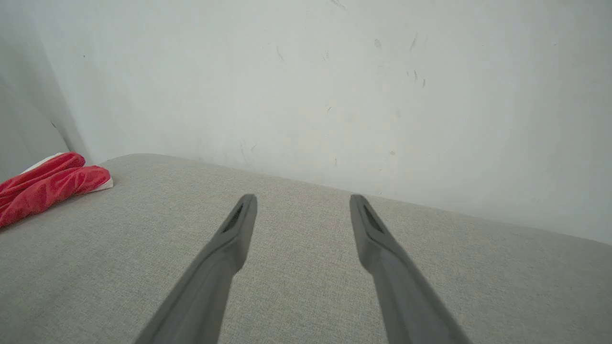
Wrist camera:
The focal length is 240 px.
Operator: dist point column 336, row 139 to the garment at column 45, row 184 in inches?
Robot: 20.9
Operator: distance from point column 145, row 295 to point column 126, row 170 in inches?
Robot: 13.8
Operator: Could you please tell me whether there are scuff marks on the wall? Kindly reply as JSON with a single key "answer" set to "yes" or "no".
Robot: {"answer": "yes"}
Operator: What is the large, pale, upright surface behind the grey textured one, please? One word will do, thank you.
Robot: Wall
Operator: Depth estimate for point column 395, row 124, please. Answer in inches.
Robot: 19.4
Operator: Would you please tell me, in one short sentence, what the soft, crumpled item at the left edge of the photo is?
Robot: It is a bunched-up piece of red fabric with some white at its edge.
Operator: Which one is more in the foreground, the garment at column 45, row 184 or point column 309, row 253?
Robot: point column 309, row 253
